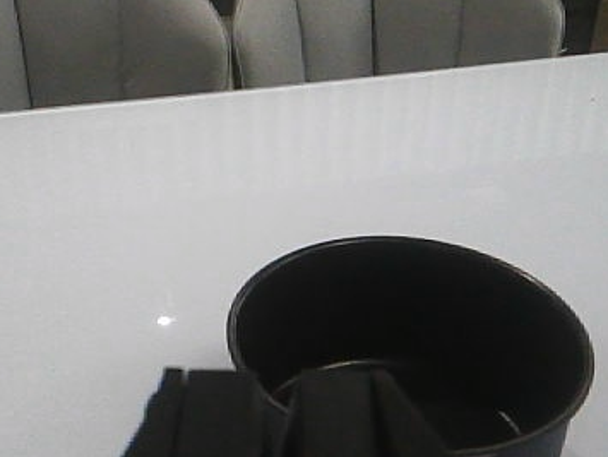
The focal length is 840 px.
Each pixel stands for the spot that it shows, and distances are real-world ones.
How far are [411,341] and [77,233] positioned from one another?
0.975 ft

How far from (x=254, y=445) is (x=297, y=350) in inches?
15.97

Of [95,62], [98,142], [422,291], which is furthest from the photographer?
[95,62]

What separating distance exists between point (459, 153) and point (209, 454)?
2.460 ft

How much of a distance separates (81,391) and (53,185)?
11.07 inches

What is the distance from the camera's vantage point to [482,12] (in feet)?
4.02

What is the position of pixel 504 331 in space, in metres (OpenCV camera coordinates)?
(0.108, 0.056, 0.462)

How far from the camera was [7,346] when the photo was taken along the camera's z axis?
53.4cm

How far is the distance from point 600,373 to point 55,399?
1.083 ft

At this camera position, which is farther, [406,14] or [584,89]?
[406,14]

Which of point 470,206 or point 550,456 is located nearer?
point 550,456

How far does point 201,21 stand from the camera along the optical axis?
1041 millimetres

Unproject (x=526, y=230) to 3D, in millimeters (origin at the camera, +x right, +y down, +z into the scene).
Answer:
(180, 1, 691)

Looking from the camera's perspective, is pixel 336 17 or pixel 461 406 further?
pixel 336 17

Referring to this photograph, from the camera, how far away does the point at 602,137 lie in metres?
0.86

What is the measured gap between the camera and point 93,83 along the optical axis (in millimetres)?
1086

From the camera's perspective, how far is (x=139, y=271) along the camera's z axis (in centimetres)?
61.5

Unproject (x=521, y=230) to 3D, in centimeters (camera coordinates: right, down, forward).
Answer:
(17.6, 0.1, 69.1)

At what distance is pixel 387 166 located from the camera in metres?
0.79

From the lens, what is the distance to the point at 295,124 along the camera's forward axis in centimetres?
86.5

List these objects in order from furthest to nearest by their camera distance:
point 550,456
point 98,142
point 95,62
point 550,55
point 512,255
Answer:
point 550,55 → point 95,62 → point 98,142 → point 512,255 → point 550,456

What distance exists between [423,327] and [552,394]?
9.4 cm

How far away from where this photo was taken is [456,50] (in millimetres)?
1254
